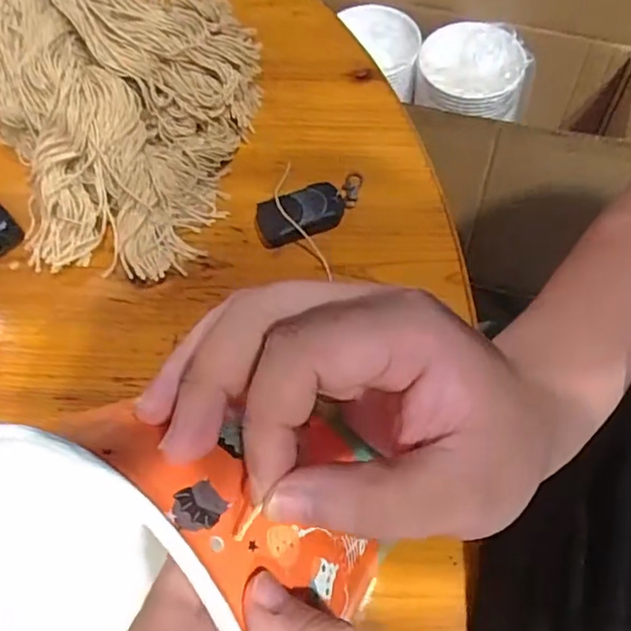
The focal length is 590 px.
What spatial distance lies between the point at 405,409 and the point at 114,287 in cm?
30.3

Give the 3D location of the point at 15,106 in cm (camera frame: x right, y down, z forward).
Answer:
(-21.3, -14.9, 44.8)

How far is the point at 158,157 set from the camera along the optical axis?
0.44 meters

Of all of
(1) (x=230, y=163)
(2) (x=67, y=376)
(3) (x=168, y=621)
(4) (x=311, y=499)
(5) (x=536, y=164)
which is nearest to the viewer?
(3) (x=168, y=621)

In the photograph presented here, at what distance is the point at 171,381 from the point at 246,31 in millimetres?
403

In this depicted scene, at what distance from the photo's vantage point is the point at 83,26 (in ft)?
1.42

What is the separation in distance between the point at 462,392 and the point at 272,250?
0.902 ft

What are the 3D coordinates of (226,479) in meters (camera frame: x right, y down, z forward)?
(-0.029, 0.054, 0.193)

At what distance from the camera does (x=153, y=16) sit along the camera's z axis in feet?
1.43

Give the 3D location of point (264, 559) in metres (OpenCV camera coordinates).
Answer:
(-0.016, 0.077, 0.184)

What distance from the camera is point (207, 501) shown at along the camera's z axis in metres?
0.18

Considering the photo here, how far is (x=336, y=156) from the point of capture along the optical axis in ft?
1.53

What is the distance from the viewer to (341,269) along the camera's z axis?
1.397 ft

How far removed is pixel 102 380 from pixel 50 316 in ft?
0.22

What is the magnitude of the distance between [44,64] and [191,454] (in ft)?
1.11

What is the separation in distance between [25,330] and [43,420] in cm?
6.9

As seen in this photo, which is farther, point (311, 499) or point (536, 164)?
point (536, 164)

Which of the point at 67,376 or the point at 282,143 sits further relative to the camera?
the point at 282,143

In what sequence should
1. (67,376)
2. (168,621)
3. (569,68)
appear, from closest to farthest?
(168,621), (67,376), (569,68)

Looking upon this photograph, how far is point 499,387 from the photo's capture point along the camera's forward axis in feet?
0.63

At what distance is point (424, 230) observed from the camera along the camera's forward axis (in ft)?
1.42

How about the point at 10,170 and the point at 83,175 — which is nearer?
the point at 83,175

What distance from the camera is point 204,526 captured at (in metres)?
0.17
